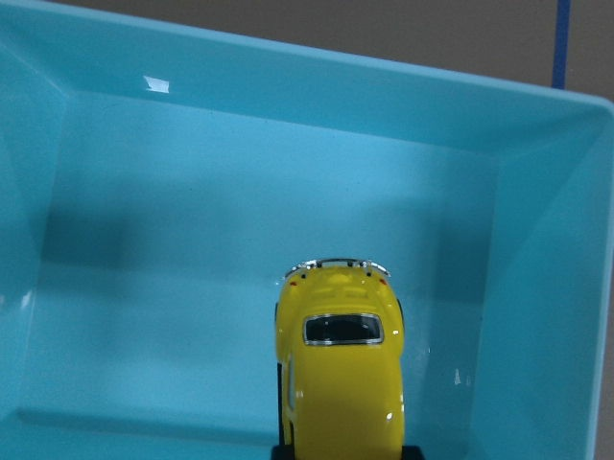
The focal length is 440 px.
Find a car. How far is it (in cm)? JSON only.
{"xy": [343, 425], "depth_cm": 13.1}
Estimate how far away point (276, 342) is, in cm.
15.4
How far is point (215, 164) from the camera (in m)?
0.30
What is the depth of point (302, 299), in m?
0.15
